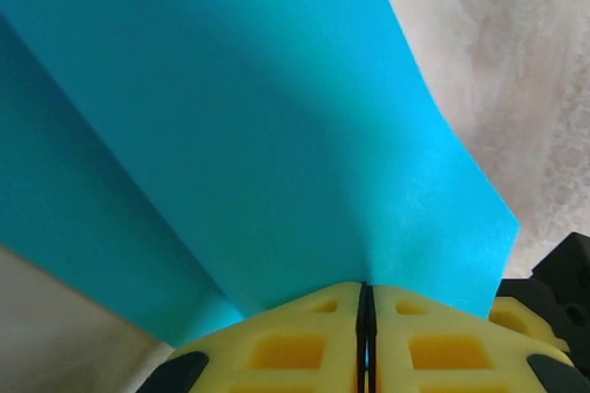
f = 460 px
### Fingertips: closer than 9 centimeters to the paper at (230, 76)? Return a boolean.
true

